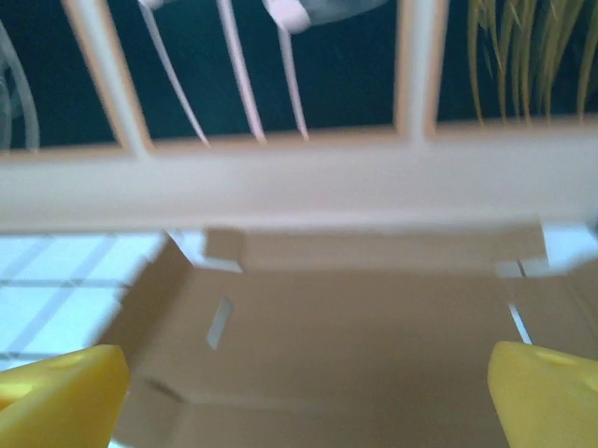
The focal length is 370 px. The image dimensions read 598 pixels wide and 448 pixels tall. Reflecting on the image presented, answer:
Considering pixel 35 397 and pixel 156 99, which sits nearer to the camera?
pixel 35 397

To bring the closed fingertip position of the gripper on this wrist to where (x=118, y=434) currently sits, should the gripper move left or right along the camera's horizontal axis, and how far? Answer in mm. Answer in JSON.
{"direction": "left", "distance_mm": 138}

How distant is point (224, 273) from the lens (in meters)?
0.421

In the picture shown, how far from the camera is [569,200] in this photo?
0.453m

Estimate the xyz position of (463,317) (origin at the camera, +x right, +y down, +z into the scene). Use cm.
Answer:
(15.0, 8.2, 33.4)

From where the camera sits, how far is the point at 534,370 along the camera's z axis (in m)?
0.075

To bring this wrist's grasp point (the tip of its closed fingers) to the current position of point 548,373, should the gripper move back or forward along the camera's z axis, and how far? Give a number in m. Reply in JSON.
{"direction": "back", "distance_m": 0.021}

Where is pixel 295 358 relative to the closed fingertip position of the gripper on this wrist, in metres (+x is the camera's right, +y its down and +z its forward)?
(-0.005, 0.078, 0.223)

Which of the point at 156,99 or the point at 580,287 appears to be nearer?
the point at 580,287

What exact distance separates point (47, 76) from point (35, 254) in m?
0.230

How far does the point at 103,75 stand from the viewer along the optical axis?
16.90 inches

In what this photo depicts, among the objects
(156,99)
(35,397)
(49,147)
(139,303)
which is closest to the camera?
(35,397)

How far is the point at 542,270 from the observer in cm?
37.3

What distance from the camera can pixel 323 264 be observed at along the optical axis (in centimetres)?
41.5

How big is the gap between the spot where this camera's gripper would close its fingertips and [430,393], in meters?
0.229

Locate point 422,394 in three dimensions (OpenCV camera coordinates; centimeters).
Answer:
(9.4, 12.6, 27.8)

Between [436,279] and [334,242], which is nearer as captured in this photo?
[436,279]

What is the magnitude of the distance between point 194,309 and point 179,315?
16 mm

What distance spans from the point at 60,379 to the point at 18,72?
1.693 feet

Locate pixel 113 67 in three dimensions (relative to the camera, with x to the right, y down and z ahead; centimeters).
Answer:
(-21.4, -18.6, 42.3)

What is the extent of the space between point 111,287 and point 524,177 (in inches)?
19.88

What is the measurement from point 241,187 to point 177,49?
176 millimetres

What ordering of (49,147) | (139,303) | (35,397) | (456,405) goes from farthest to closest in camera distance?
(49,147) → (139,303) → (456,405) → (35,397)

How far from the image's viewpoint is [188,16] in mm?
386

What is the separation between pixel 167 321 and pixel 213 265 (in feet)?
0.291

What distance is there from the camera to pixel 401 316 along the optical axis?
342mm

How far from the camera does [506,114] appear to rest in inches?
16.01
